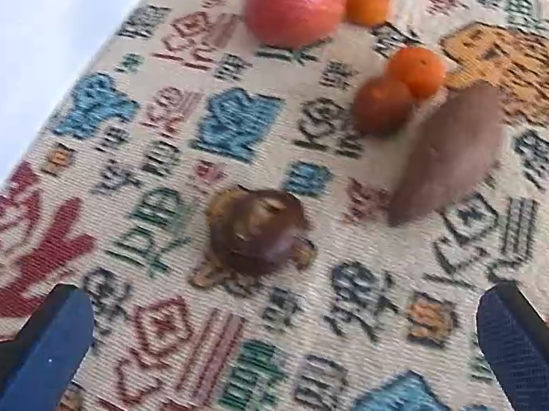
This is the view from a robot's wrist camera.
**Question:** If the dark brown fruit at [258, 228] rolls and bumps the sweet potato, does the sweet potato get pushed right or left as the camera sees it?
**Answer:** Right

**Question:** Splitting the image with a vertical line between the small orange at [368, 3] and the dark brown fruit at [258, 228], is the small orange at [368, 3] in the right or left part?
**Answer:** Right

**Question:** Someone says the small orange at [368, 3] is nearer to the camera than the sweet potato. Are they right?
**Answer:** No

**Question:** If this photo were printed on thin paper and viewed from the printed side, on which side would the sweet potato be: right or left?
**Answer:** Right

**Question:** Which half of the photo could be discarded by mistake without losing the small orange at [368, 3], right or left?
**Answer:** Left

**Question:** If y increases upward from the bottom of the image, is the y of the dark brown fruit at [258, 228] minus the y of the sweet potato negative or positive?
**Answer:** Negative

